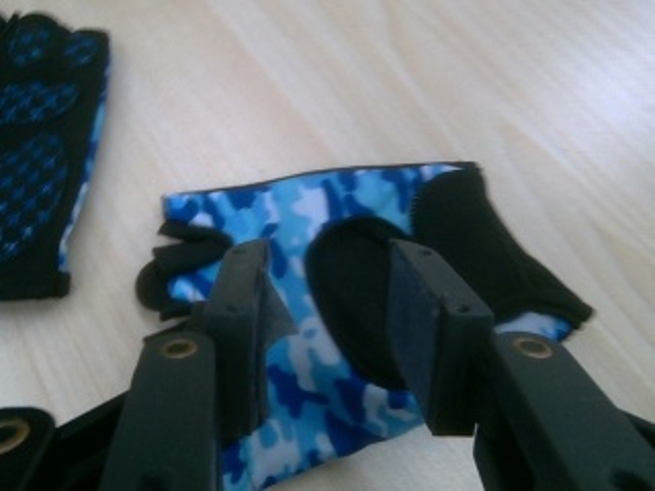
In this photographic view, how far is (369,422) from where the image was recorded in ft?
0.377

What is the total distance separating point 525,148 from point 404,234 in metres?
0.075

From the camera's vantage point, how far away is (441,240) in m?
0.125

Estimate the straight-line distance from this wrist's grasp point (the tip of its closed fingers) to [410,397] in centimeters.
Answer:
3.9

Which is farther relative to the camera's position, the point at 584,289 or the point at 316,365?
the point at 584,289

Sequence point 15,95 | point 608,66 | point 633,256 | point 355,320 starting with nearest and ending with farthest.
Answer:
point 355,320 < point 15,95 < point 633,256 < point 608,66

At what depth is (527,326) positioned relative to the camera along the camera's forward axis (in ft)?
0.409

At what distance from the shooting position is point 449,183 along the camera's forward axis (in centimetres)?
14.5

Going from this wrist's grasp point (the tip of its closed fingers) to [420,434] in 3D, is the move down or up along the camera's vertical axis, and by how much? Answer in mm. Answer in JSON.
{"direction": "down", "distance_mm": 48}

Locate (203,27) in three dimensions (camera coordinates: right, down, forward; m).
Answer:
(-0.051, -0.089, 0.176)

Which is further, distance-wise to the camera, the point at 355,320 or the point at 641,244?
the point at 641,244

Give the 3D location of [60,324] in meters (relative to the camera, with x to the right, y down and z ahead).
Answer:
(-0.080, 0.024, 0.126)

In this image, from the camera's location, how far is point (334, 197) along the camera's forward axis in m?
0.140

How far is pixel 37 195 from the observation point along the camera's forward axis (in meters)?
0.128

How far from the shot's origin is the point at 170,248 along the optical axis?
0.420 feet

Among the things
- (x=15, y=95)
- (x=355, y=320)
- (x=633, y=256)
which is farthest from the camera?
(x=633, y=256)

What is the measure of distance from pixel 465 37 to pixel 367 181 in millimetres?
96

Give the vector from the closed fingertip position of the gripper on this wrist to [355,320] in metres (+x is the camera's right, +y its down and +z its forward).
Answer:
(0.009, 0.013, 0.002)

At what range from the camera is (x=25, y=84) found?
0.469ft

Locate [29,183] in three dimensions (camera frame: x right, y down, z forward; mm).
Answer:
(-92, -19, 129)

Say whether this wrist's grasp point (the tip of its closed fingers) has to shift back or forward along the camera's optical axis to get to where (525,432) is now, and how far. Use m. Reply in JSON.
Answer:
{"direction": "back", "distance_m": 0.057}

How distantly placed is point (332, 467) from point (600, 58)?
0.197 metres

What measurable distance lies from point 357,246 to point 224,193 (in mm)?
46

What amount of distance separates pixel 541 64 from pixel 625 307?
104 mm

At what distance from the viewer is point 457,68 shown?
187 mm

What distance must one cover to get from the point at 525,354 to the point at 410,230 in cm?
7.2
